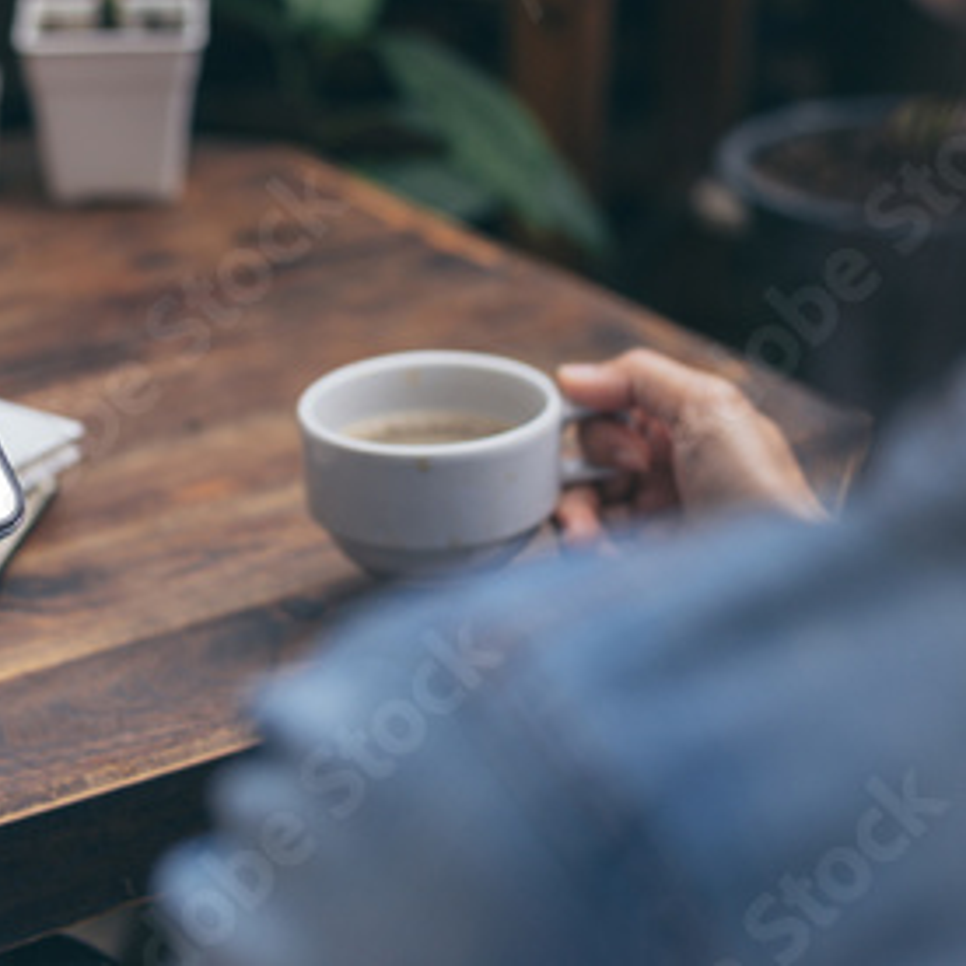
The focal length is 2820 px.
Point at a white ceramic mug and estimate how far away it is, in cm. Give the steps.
Location: (435, 477)
Endpoints: (306, 470), (607, 470)
Size in pixels = 607 - 306 = 301 px
True size ≈ 9.1 cm
Depth = focal length * true size / size in pixels = 2820 * 9.1 / 301 = 85.3 cm
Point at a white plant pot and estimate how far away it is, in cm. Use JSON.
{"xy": [113, 89], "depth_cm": 121.7}
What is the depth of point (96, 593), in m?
0.886
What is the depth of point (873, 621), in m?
0.571
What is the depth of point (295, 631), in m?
0.859
